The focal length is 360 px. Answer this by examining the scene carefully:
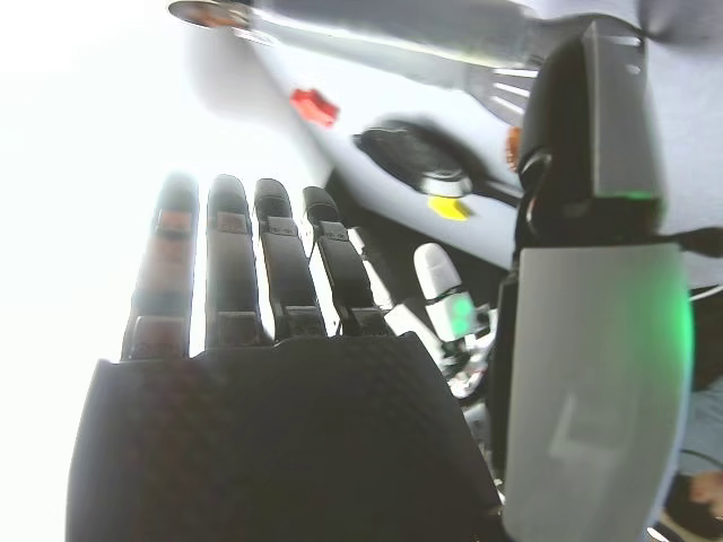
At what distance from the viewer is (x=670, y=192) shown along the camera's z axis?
0.284 m

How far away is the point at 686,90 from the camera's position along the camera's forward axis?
0.642ft

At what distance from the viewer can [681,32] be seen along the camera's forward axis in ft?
0.548

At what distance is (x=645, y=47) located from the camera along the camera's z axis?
185mm

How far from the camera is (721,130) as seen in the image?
0.677ft

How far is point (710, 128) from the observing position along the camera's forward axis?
0.210 metres
